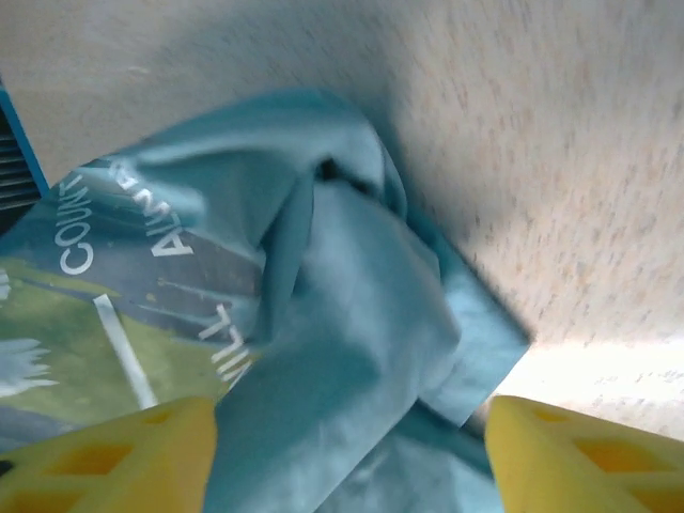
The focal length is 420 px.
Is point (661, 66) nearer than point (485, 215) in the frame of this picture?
Yes

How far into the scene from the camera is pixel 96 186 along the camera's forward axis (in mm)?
141

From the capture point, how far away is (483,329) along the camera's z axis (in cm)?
21.6

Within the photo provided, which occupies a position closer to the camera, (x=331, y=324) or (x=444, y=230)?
(x=331, y=324)

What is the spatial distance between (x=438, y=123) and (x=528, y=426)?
0.513 feet

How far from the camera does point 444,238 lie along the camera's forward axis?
0.702 ft

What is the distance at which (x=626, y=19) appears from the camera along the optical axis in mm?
142

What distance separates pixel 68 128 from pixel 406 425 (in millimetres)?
522

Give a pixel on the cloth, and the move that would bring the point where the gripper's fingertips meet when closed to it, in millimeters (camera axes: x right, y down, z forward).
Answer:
(342, 321), offset (-2, -11, 72)

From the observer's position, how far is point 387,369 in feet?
0.507

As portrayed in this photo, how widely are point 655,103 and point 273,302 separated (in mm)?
154

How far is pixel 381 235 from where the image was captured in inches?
6.94

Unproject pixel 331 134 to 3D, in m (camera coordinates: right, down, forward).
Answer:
(-0.005, -0.054, 0.179)

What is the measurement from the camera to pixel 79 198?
0.139 metres

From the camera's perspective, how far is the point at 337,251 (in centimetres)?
17.3

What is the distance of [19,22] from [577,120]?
63.1 cm

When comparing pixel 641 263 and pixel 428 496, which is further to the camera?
pixel 428 496

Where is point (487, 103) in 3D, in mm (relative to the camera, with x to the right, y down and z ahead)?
(62, -68, 180)
